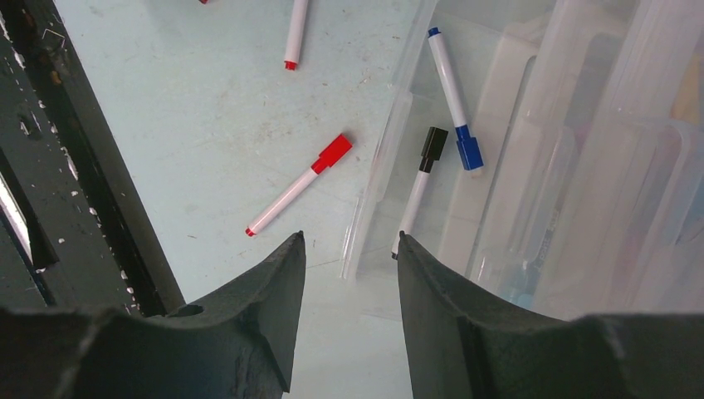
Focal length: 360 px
1. If arms enter from the left and right edges of the photo and the nearer arm always does the grasp, should the left arm take the blue-capped marker at (467, 145)?
[A] no [B] yes
[A]
2. Would a robot that believes the red-capped marker at (335, 150) is further left than the blue-capped marker at (467, 145) in this view be mistaken?
[A] yes [B] no
[B]
